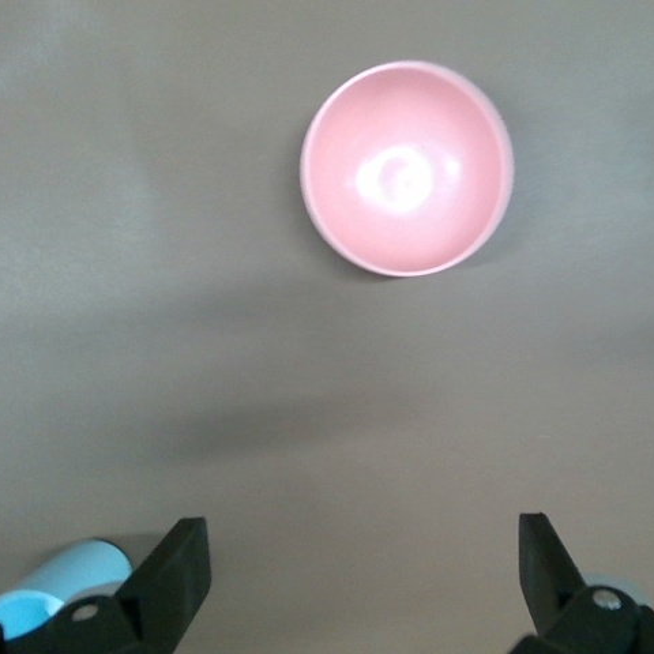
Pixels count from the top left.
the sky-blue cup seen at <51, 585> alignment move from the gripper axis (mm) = 233 to the left, 143 down
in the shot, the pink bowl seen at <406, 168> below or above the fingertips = above
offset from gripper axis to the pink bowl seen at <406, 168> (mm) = 17 to the right, 150 up
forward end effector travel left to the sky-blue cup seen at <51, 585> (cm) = 19.0
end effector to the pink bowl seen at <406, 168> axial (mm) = 236
